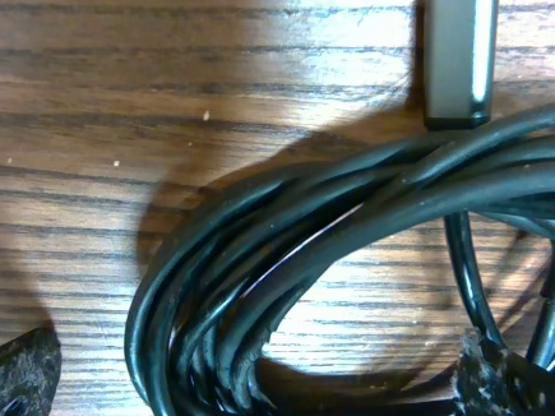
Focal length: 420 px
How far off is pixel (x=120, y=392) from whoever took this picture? 104 millimetres
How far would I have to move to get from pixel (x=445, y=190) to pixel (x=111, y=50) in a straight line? 60 millimetres
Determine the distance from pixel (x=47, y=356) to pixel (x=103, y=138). 52 millimetres
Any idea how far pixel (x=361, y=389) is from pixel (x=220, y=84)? 91 millimetres
